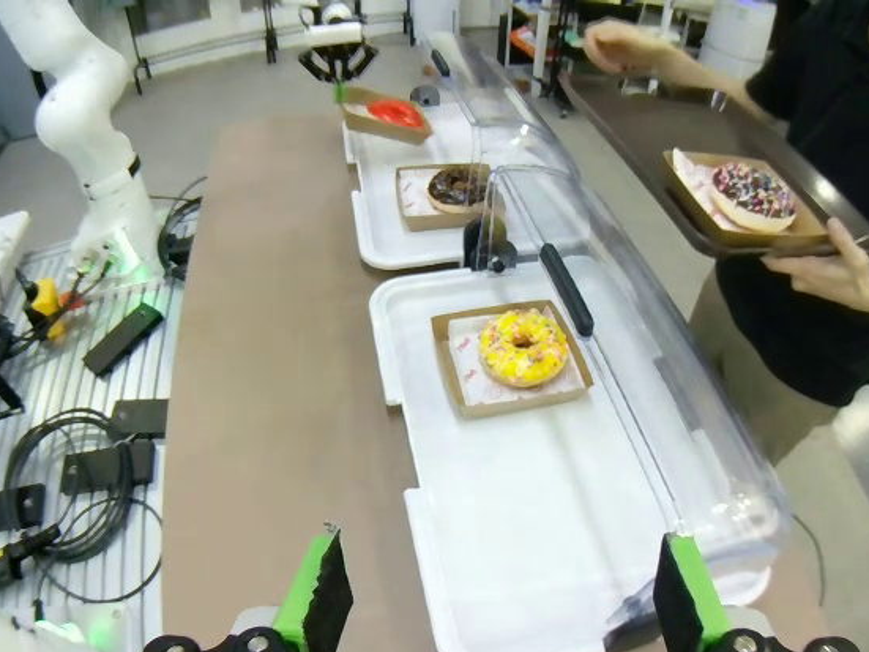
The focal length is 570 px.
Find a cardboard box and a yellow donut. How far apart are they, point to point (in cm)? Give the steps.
Cardboard box: pixel (529, 398), depth ≈ 57.0 cm
Yellow donut: pixel (522, 346), depth ≈ 61.0 cm
Gap across the image ≈ 5.5 cm
Depth gap = 61.0 − 57.0 = 4.0 cm
Total distance = √(gap across the image² + depth gap²) = √(5.5² + 4.0²) = 6.8 cm
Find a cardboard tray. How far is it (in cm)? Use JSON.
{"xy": [806, 232], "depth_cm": 46.0}
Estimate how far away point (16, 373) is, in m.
0.77
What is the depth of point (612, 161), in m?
2.58
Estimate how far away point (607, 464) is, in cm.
54.4
